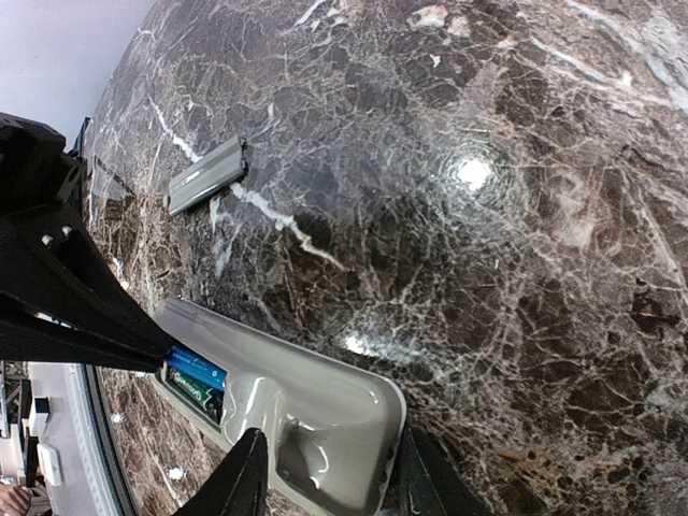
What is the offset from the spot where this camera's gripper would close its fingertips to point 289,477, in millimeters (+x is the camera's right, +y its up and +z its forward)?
(-13, -12, 1)

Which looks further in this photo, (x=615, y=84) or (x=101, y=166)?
(x=101, y=166)

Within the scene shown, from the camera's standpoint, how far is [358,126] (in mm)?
127

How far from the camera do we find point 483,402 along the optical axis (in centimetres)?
8.6

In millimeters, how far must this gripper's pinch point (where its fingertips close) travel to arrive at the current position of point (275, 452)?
19

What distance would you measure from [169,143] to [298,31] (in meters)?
0.122

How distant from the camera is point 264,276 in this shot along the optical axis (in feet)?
0.473

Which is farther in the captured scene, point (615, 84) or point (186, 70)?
point (186, 70)

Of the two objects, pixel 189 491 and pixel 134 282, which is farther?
pixel 134 282

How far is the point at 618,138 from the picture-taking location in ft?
0.237

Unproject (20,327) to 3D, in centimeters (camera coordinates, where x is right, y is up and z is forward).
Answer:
(-10.5, -2.3, 9.2)

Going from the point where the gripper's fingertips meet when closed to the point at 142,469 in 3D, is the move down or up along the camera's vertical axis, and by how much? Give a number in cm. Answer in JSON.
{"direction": "down", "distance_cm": 8.9}

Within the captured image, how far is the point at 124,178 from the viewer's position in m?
0.281

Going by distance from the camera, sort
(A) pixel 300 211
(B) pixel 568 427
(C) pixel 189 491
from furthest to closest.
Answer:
1. (C) pixel 189 491
2. (A) pixel 300 211
3. (B) pixel 568 427

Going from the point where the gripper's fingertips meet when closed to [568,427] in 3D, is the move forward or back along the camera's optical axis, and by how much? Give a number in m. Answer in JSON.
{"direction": "back", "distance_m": 0.022}

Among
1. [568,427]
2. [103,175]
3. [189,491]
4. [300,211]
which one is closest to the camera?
[568,427]

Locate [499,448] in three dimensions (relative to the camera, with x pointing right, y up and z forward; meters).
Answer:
(0.043, -0.049, 0.081)

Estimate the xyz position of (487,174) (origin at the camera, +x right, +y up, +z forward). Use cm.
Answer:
(4.3, 2.4, 9.5)

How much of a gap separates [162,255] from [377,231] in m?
0.147

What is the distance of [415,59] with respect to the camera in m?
0.115

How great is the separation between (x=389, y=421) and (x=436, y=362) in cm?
2.1

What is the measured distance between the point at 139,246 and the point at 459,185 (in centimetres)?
21.5

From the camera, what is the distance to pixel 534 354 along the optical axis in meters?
0.080

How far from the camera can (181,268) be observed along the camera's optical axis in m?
0.188

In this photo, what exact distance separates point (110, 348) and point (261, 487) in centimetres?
7.8

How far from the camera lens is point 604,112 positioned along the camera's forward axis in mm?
75

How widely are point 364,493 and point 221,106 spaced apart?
7.76 inches
